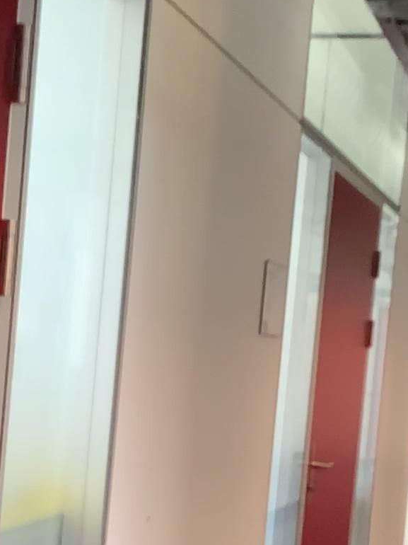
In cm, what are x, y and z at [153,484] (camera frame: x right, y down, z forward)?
(-11, 48, 253)

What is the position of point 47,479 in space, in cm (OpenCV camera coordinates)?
(-31, 40, 221)

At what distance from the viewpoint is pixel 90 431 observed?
89.2 inches

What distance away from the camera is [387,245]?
4.92 metres

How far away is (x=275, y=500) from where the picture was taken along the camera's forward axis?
11.7 ft

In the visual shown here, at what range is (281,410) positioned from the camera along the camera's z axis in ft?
11.6

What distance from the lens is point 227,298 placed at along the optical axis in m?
3.02

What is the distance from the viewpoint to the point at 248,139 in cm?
306

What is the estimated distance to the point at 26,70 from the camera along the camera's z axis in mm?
1841

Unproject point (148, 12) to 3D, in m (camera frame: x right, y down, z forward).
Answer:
(-0.11, -0.52, 2.36)

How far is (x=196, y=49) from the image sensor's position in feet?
8.56

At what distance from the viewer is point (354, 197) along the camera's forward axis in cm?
435
